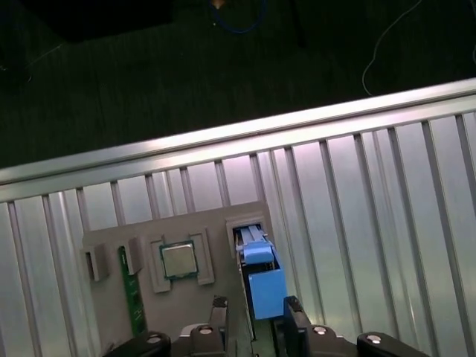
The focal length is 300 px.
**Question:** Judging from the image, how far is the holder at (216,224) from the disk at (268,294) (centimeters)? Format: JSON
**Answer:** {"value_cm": 15.6}

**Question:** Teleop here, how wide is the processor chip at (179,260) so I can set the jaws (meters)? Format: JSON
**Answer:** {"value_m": 0.035}

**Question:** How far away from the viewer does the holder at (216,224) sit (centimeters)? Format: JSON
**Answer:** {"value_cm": 31.9}

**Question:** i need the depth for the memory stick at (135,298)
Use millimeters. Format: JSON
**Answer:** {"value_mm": 305}

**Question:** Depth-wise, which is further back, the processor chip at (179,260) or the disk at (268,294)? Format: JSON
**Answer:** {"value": "processor chip"}

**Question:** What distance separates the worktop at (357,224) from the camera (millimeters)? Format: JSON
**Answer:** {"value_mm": 328}

